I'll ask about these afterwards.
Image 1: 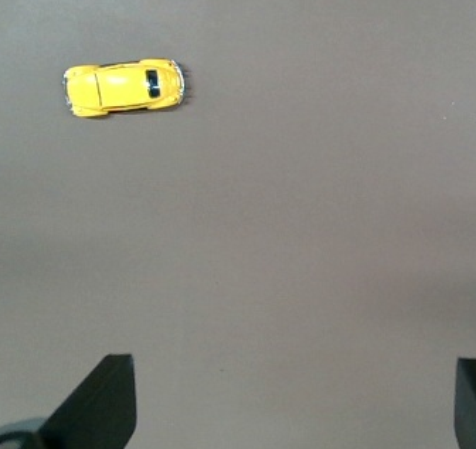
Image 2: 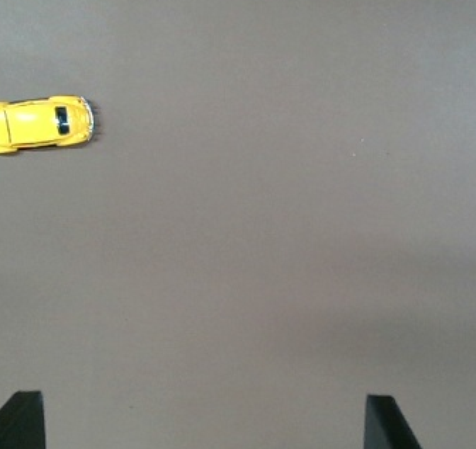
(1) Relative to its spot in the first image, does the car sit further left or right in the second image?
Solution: Left
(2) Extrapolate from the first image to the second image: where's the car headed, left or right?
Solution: Left
